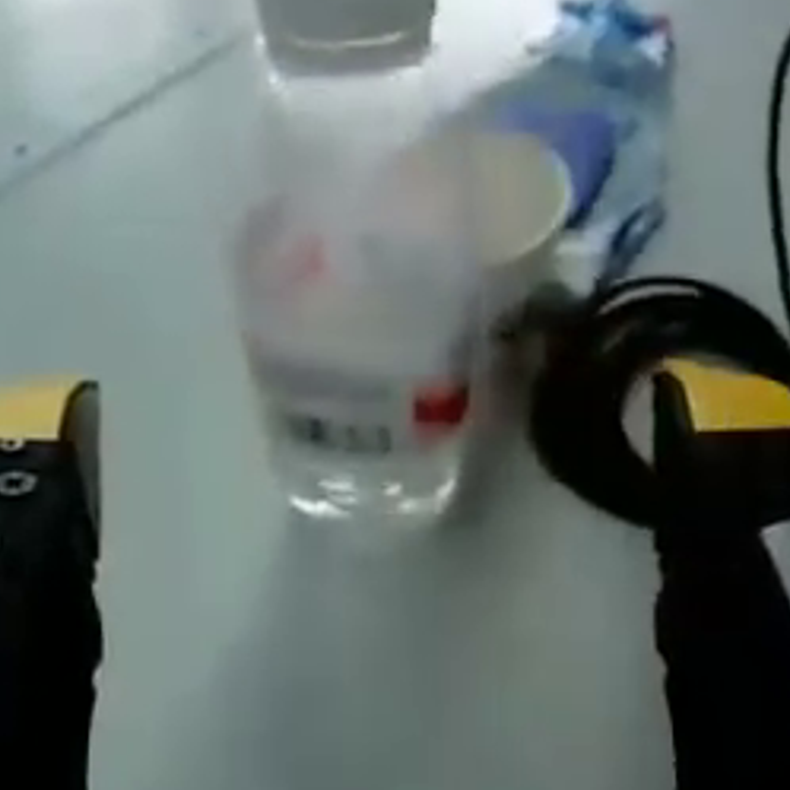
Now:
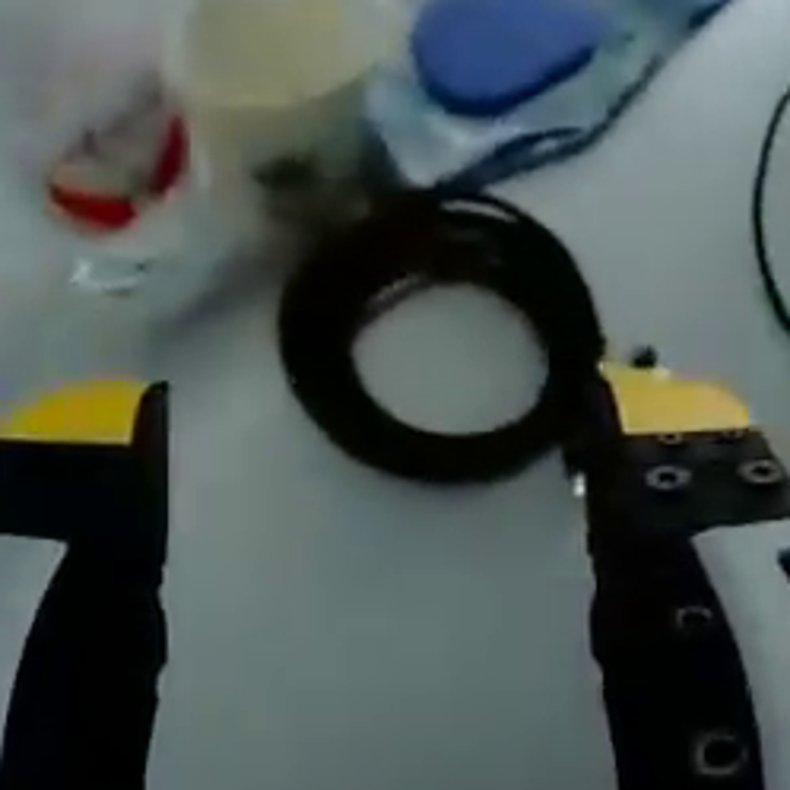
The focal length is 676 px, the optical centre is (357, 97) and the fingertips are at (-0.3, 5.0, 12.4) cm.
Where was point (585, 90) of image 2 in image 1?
[632, 174]
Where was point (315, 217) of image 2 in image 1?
[522, 363]
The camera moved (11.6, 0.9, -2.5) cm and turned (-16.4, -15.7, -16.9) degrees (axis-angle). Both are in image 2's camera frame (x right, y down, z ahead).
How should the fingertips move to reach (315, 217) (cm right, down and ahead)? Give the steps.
In image 1: (522, 363)
Lens distortion: large, but it has little effect on this depth
Without the rotation = (522, 363) rotated by (16.4, 15.7, 16.9) degrees = (652, 236)
Shift in x = 652 − 315 = 337 px
Pixels from centre = 652 − 357 = 295 px
Depth = (focal length × move right − pixels from centre × move ahead) ÷ shift = (676 × 11.6 − 295 × (-2.5)) ÷ 337 = (7841.6 − (-737.5)) ÷ 337 = 8579.1 ÷ 337 = 25.5 cm
Right of the camera = (x − centre x) × depth ÷ focal length = (315 − 357) × 25.5 ÷ 676 = -1.6 cm
Down from the camera = (y − centre y) × depth ÷ focal length = (217 − 97) × 25.5 ÷ 676 = 4.5 cm
Offset = (right, down, depth) − fingertips = (-1.6, 4.5, 25.5) − (-0.3, 5.0, 12.4) = (-1.3, -0.5, 13.1) cm
If I closed now, would that point be between the fingertips? no
